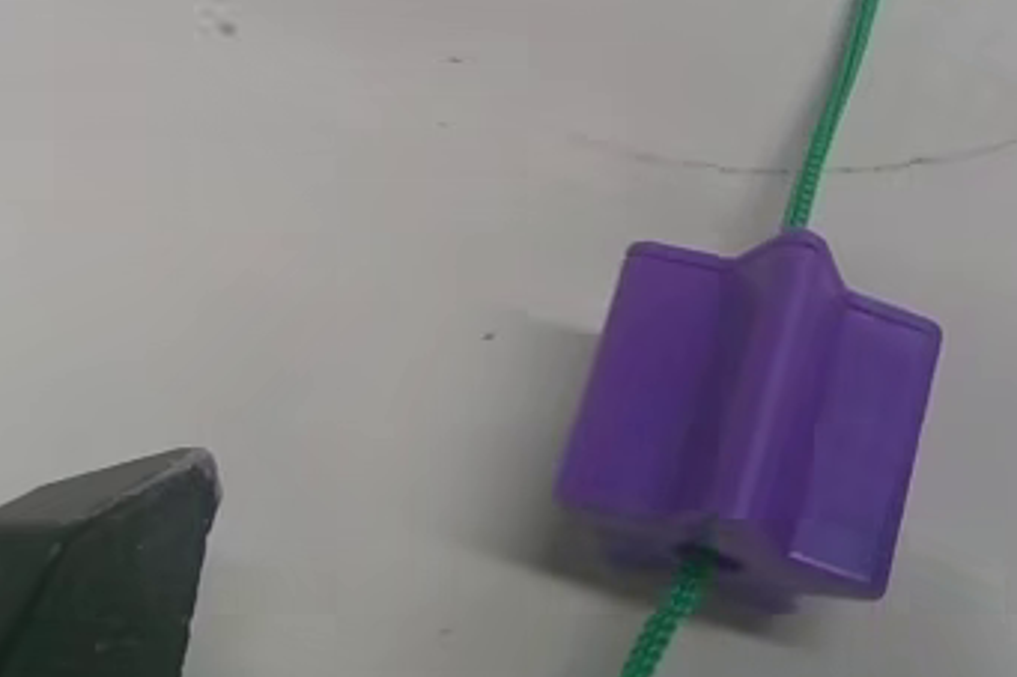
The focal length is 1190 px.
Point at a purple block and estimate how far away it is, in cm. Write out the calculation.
Location: (750, 419)
Edge pixels: (716, 553), (802, 230)
Size in pixels = √((802 − 716)² + (553 − 230)²) = 334 px
Physical size ≈ 2.9 cm
Distance from the camera = focal length × physical size ÷ size in pixels = 1190 × 2.9 ÷ 334 = 10.3 cm
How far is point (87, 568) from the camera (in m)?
0.075
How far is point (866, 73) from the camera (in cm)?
14.1
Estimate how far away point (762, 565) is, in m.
0.100
